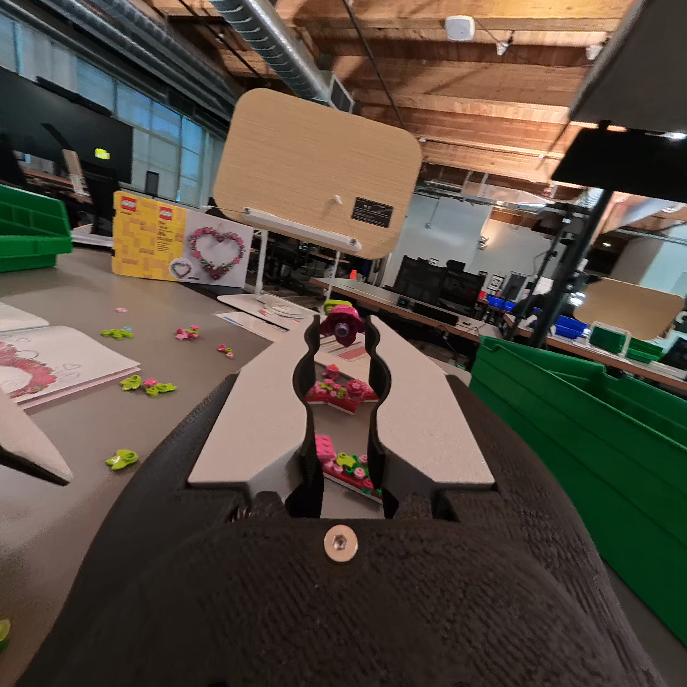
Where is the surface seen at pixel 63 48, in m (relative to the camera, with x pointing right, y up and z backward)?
(-4.340, 4.573, -4.468)

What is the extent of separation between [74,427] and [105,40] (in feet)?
21.87

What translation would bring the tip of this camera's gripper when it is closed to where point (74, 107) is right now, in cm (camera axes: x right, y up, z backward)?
(-397.1, 348.1, -410.9)

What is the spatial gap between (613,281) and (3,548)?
192.0cm

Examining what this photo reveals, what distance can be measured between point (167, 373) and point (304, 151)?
45.0 centimetres

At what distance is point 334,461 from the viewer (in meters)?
0.21

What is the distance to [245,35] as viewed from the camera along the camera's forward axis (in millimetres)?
2885

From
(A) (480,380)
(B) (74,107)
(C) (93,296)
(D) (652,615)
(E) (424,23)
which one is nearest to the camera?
(D) (652,615)

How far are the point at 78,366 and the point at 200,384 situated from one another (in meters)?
0.10

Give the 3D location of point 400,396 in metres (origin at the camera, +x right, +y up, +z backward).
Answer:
(0.017, -0.016, -0.086)

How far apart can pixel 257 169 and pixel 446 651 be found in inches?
24.12

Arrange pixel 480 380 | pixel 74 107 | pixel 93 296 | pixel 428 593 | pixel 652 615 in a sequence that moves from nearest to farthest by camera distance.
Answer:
pixel 428 593, pixel 652 615, pixel 480 380, pixel 93 296, pixel 74 107

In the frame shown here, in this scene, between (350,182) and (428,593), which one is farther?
(350,182)

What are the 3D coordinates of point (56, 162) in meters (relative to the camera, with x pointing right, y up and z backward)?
(-4.302, 2.704, -4.318)

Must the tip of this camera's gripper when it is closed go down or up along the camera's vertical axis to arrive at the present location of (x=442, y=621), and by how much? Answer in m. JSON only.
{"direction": "down", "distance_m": 0.054}

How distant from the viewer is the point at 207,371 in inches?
11.90

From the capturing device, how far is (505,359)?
0.31 m

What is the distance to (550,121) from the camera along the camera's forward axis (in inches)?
166.32

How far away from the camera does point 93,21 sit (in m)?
3.77

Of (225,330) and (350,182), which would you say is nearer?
(225,330)

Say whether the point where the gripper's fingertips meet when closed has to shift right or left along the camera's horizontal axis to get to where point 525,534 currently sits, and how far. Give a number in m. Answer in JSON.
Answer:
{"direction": "right", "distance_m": 0.035}

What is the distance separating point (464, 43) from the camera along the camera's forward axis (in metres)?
3.34

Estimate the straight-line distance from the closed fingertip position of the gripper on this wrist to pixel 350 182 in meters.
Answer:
0.46

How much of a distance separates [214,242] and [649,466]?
0.69 m

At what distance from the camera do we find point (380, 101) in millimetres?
4502

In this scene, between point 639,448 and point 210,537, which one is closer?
point 210,537

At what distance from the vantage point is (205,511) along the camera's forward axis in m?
0.06
